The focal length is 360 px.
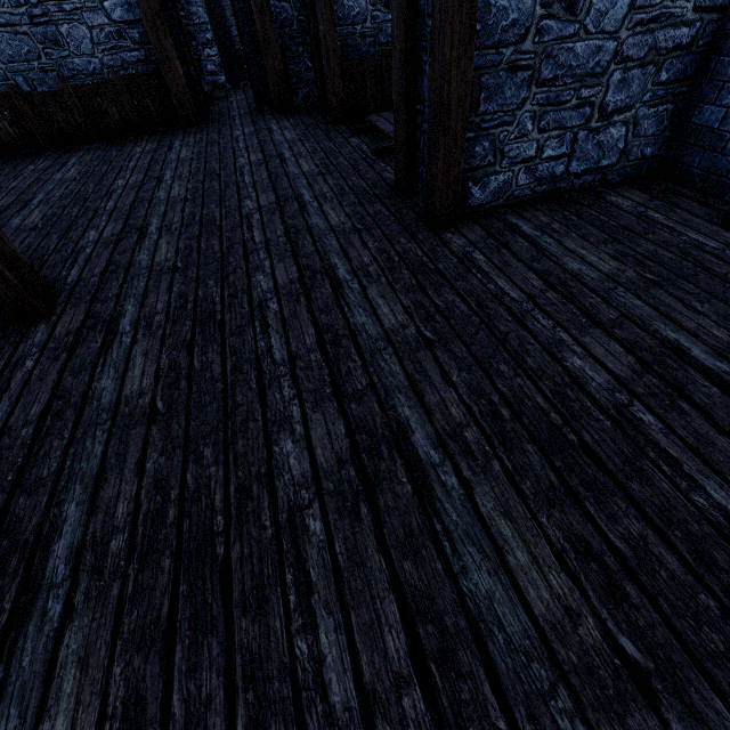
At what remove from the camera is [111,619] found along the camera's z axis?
1.66 m

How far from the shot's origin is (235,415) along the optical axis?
95.2 inches

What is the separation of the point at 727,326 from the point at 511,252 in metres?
1.71

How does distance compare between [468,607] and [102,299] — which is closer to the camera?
[468,607]

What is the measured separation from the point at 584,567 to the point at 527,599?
309 millimetres

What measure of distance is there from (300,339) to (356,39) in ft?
22.7

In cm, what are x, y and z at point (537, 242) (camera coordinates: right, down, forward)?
(171, -121, 361)

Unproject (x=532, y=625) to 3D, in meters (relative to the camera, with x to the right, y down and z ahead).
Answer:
(0.69, 1.08, 1.52)

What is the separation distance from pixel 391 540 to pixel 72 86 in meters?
10.7

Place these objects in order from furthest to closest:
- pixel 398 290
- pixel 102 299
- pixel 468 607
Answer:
pixel 102 299, pixel 398 290, pixel 468 607

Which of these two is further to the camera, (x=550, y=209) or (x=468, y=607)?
(x=550, y=209)

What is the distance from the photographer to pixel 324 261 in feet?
12.2

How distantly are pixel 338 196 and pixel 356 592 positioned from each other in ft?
15.0

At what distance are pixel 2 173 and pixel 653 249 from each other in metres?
10.5

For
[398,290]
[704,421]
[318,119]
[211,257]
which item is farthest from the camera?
[318,119]

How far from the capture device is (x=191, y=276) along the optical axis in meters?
3.72

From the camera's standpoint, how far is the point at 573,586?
62.9 inches

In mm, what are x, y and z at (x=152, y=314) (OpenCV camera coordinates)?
(-1929, -460, 3311)

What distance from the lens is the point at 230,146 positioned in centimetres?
695

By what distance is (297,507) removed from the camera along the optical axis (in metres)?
1.95

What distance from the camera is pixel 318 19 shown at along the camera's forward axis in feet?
21.1

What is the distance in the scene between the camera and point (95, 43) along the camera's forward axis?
23.7 feet

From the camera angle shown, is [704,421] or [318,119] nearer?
[704,421]
